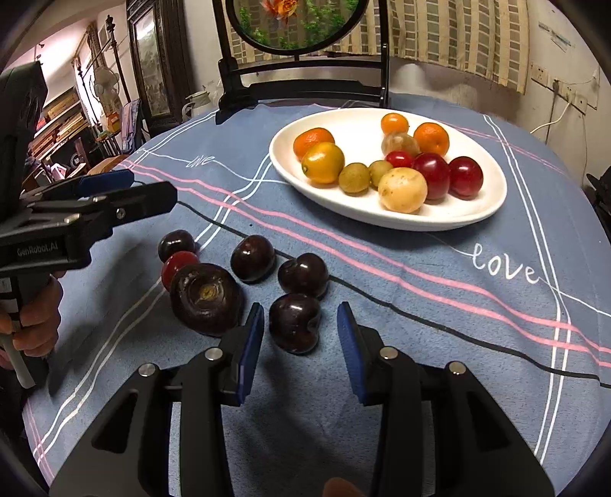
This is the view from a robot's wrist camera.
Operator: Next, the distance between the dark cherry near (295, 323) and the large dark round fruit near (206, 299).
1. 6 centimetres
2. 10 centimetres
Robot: 1.
